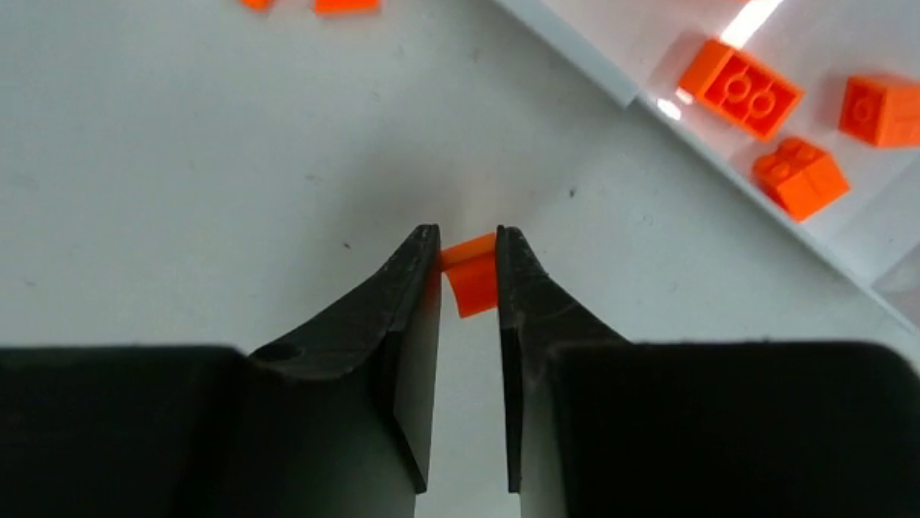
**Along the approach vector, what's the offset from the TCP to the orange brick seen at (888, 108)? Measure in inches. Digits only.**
0.9

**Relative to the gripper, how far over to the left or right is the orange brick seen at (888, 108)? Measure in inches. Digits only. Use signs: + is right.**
+4.2

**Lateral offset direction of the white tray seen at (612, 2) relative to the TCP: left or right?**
right

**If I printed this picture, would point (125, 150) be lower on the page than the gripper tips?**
no

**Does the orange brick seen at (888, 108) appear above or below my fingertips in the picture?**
above

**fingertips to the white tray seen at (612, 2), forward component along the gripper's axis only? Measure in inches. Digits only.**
1.8

